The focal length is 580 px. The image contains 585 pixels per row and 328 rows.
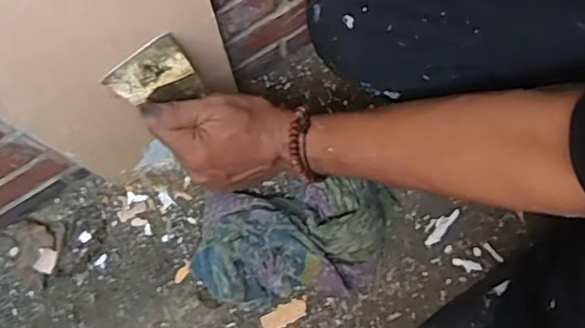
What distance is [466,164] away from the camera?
0.385 metres

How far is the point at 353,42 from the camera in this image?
0.467m

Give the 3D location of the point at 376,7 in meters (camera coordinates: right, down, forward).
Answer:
(0.065, -0.121, 0.449)

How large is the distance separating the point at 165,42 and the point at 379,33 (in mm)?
165

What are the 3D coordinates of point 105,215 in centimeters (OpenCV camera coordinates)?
(-20.4, 5.6, 63.4)

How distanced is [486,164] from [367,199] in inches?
8.70

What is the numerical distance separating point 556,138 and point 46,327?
20.67 inches

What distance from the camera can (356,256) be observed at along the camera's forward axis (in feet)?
1.932

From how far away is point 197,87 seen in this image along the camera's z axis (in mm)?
475

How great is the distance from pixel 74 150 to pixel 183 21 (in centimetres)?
16.1

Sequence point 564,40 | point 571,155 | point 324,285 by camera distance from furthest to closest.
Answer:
point 324,285 > point 564,40 > point 571,155

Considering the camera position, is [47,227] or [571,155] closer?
[571,155]

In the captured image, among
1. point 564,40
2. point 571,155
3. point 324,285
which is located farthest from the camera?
point 324,285

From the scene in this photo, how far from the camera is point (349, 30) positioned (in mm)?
464

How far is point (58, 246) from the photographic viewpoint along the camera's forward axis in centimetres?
62.1

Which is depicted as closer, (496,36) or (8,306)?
(496,36)

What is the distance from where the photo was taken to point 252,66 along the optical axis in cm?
62.7

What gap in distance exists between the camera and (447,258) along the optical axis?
621mm

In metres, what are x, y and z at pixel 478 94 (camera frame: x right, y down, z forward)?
(0.129, -0.048, 0.403)

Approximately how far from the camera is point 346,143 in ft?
1.475

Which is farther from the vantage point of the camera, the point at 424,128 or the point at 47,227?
the point at 47,227

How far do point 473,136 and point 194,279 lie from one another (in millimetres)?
355

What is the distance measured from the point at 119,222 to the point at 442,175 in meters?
0.379
